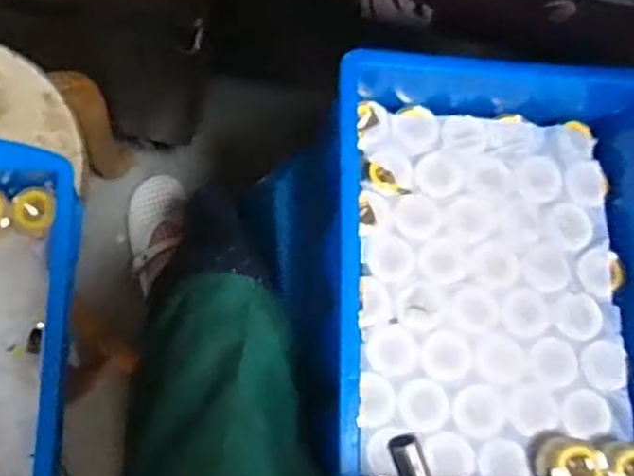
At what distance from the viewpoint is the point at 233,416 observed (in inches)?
20.82

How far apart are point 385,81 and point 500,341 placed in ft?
0.768

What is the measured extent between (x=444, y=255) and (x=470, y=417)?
0.129m

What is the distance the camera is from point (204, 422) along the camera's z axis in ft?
1.725

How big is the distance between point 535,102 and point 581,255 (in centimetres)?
13.7

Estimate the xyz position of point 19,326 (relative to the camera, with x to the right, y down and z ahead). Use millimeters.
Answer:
(-246, 73, 552)

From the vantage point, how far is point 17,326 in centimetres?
55.1

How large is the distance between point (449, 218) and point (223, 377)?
22.6cm

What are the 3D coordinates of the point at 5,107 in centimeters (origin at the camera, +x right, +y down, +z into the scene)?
(-29.8, -12.5, 62.7)

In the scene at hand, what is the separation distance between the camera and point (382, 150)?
2.002 feet

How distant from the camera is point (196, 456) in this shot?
0.517m

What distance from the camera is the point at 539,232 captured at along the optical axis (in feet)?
2.040

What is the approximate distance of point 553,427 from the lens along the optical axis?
587 millimetres

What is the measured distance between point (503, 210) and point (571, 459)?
0.191 m

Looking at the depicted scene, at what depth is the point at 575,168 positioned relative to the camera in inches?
25.15

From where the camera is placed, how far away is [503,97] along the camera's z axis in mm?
647

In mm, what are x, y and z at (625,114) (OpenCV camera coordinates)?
(246, -103, 630)

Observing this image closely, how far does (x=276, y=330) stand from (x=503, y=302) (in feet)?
0.588
